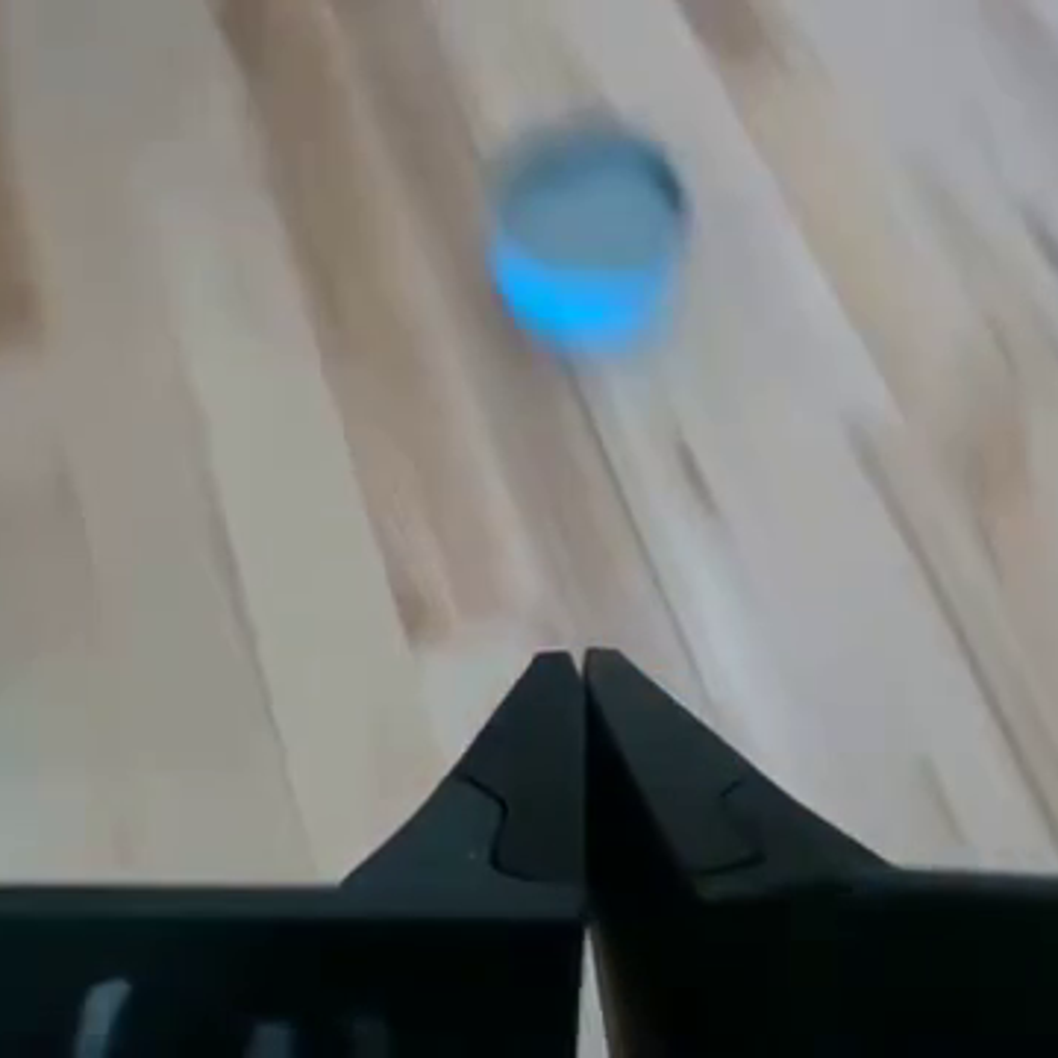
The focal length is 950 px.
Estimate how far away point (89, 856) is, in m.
0.273
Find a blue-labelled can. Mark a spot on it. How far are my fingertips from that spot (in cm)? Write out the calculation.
Where the fingertips would meet: pixel (572, 701), depth ≈ 10.9 cm
Blue-labelled can: pixel (589, 207), depth ≈ 32.5 cm
Ahead = object depth - fingertip depth = 32.5 - 10.9 = 21.6 cm
Right of the fingertips ≈ 2.7 cm
Down from the fingertips ≈ -13.2 cm
Total distance = √(ahead² + right² + down²) = √(21.6² + 2.7² + (-13.2)²) = 25.5 cm
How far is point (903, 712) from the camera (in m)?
0.284
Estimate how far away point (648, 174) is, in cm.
32.1
